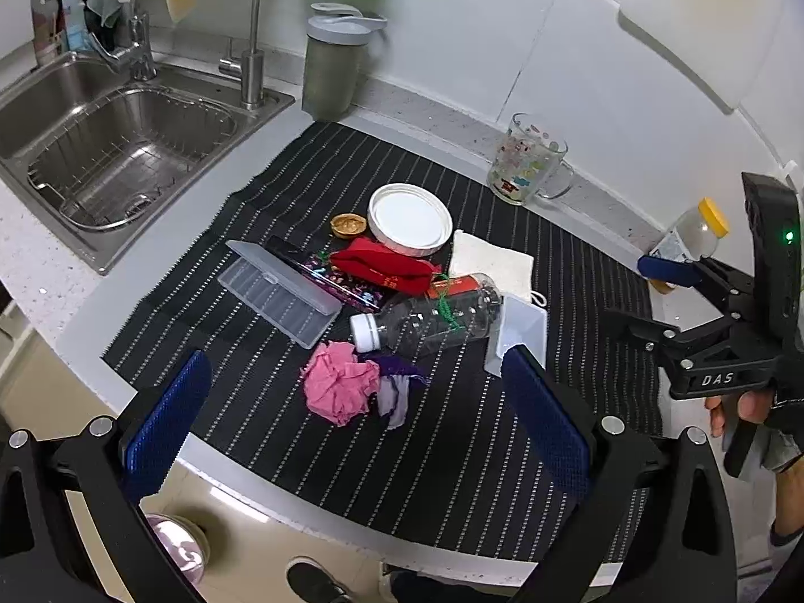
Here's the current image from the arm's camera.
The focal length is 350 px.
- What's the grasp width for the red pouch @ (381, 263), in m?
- The width across the red pouch @ (381, 263) works out to 0.033 m.
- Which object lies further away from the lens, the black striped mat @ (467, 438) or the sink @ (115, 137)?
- In terms of distance to the camera, between the black striped mat @ (467, 438) and the sink @ (115, 137) the larger belongs to the sink.
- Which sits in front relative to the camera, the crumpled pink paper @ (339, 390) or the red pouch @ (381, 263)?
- In this photo, of the crumpled pink paper @ (339, 390) and the red pouch @ (381, 263), the one closer to the camera is the crumpled pink paper.
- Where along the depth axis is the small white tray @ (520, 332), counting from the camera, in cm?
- The small white tray @ (520, 332) sits 33.5 cm from the camera.
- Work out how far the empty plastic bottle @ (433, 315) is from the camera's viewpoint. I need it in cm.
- The empty plastic bottle @ (433, 315) lies at roughly 26.7 cm from the camera.
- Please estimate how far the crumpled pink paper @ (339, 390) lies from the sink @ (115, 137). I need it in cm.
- The crumpled pink paper @ (339, 390) and the sink @ (115, 137) sit about 62.6 cm from each other.
